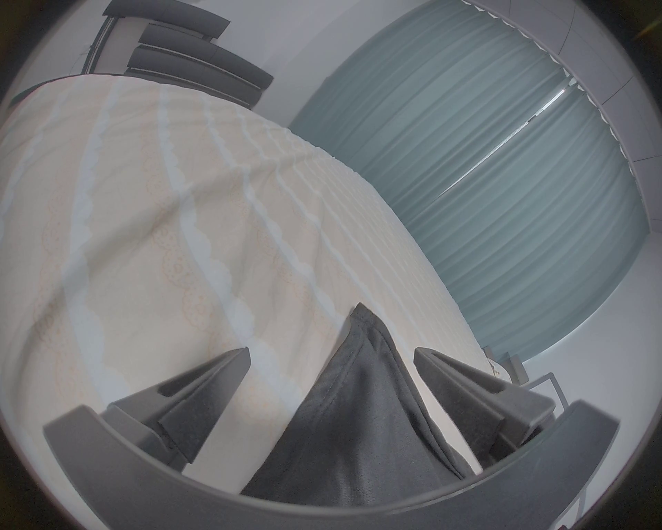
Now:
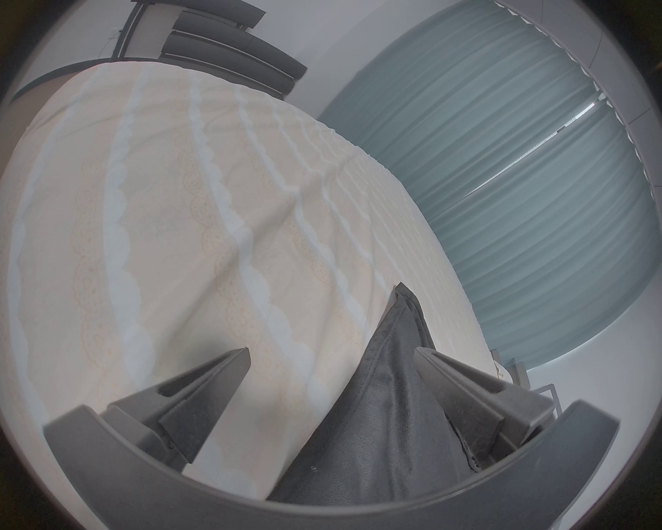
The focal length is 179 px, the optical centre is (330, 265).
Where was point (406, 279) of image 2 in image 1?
[371, 293]
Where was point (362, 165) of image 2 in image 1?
[322, 165]
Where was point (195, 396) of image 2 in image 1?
on the gripper
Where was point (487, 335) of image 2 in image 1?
[479, 332]
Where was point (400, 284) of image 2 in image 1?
[359, 305]
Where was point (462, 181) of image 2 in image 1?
[437, 178]
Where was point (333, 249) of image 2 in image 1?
[238, 268]
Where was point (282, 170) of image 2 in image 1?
[186, 169]
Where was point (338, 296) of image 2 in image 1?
[234, 344]
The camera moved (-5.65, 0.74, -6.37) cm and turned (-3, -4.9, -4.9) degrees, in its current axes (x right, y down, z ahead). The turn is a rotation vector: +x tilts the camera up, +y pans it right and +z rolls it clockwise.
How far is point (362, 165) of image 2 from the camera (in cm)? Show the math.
Same point in image 1: (322, 165)
Lens distortion: too large to triangulate
Depth ≈ 49.6 cm
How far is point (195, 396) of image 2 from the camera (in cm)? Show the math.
Same point in image 1: it moves with the camera, so can't triangulate
Depth ≈ 4.5 cm
